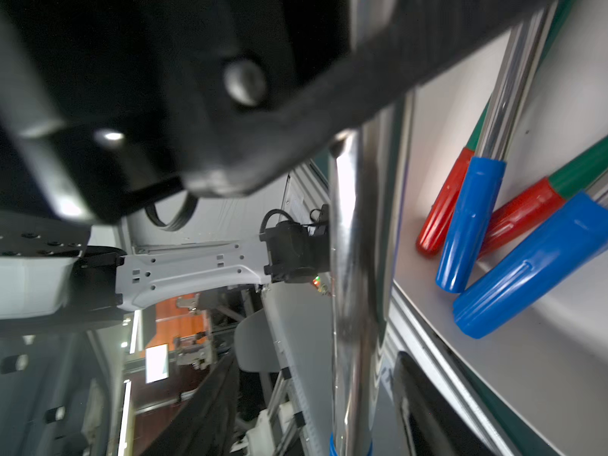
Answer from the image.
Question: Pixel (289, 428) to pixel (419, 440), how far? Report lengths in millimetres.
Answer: Roughly 719 mm

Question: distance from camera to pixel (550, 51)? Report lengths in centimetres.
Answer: Roughly 18.7 cm

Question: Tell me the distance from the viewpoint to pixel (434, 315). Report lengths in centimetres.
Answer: Roughly 22.7 cm

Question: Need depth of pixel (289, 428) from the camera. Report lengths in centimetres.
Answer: Roughly 66.0 cm

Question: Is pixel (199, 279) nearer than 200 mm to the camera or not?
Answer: No

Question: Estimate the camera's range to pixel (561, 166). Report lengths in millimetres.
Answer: Roughly 188 mm

